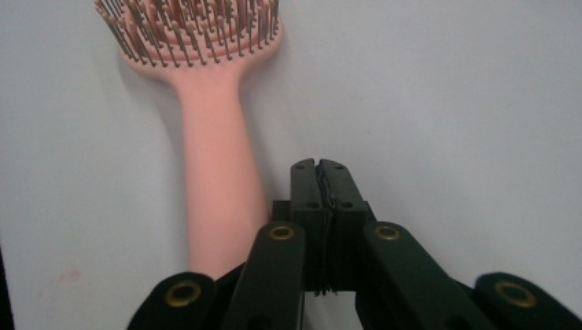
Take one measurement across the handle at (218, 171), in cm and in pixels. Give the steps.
True size ≈ 2.5 cm
Edge pixels: (185, 175), (257, 168)
Size in pixels = √((257 - 185)² + (175 - 168)²) = 72 px
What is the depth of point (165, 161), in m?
0.115
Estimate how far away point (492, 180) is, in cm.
11.9
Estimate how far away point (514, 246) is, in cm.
10.9
